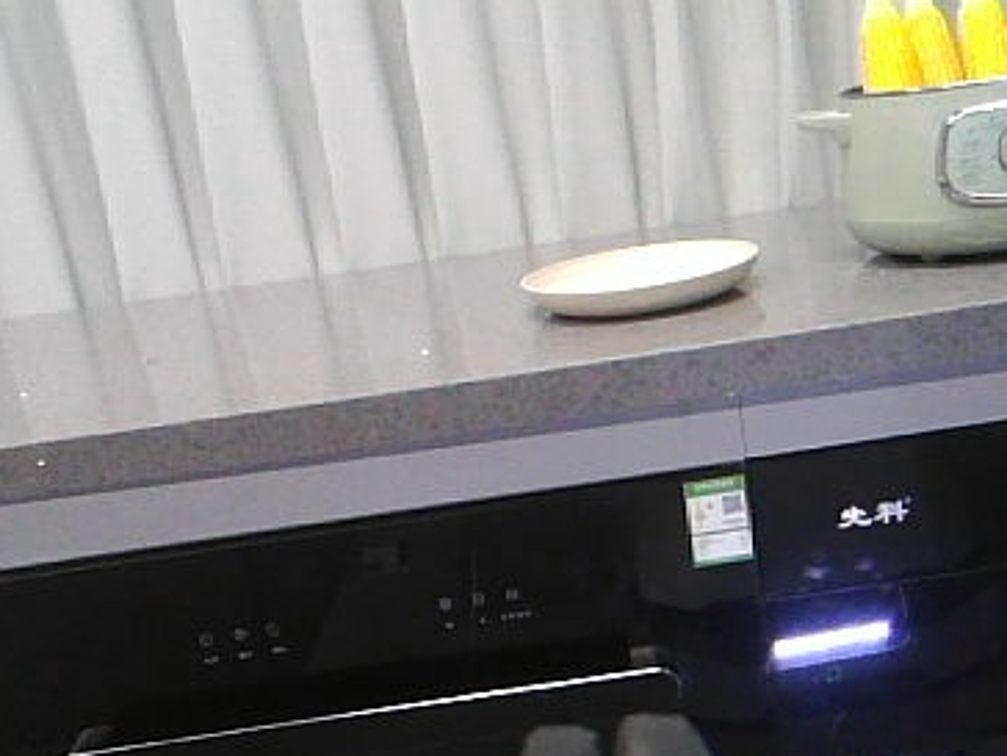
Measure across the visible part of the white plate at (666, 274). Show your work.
Real span ~ 17.2 cm
Edges: (534, 296), (752, 260)
Span in the image = sqrt((752 - 534)**2 + (296 - 260)**2) = 221 px
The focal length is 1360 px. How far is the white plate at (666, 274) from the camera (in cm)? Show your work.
Depth = focal length * real span / span in the image = 1360 * 17.2 / 221 = 105.8 cm
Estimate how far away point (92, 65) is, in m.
1.492
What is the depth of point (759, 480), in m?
0.972
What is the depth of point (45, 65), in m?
1.510
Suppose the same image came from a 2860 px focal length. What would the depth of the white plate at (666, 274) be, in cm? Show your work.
Depth = focal length * real span / span in the image = 2860 * 17.2 / 221 = 222.6 cm
